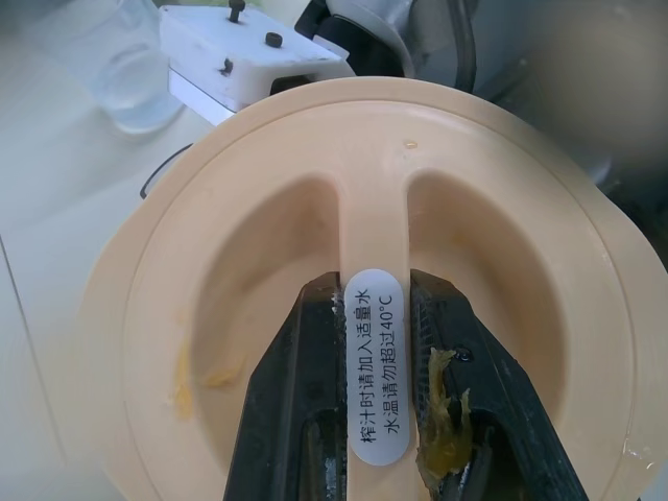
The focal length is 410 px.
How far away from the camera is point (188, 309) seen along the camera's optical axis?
0.100 meters

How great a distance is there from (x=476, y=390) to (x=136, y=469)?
0.243ft

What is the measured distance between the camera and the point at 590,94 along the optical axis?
15.2 centimetres

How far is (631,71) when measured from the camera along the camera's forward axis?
0.140 metres

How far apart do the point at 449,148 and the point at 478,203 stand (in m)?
0.016

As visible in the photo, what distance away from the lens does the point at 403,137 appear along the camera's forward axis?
0.347 feet

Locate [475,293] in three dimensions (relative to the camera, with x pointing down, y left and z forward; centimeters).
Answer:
(1.2, -4.2, 12.1)

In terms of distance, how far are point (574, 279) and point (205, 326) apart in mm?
91

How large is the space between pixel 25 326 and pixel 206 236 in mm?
290

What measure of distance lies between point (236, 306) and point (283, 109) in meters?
0.056

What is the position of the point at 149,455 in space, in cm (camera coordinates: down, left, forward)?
(4.5, 4.0, 9.0)

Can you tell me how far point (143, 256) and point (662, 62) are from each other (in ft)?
0.564

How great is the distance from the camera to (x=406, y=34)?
0.574ft

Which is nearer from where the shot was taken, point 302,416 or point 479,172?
point 302,416

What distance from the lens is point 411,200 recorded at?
0.354ft

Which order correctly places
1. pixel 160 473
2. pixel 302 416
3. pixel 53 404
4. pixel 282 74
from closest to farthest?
pixel 302 416
pixel 160 473
pixel 282 74
pixel 53 404

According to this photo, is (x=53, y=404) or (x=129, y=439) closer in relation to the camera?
(x=129, y=439)

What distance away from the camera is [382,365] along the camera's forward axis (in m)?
0.084

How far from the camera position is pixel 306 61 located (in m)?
0.138

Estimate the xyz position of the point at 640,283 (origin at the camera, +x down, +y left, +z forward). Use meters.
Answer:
(0.007, -0.072, 0.096)

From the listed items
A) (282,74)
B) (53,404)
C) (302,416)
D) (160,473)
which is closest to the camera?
(302,416)

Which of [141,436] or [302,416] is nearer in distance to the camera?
[302,416]

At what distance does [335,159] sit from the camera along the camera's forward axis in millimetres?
103
